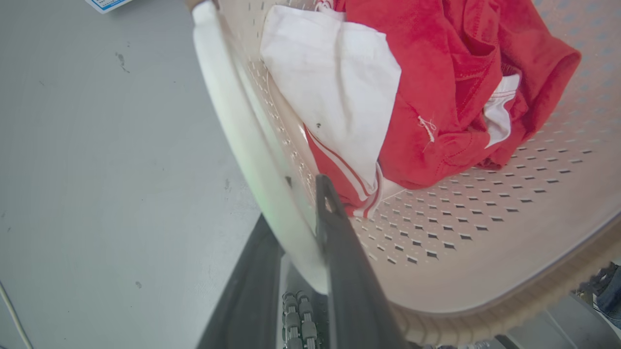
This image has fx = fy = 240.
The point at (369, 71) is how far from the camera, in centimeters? roughly 20.3 centimeters
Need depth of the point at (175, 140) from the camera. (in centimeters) roughly 43.5 centimeters
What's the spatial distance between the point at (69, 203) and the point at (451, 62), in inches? roughly 25.3 inches
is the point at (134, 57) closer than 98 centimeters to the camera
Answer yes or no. yes
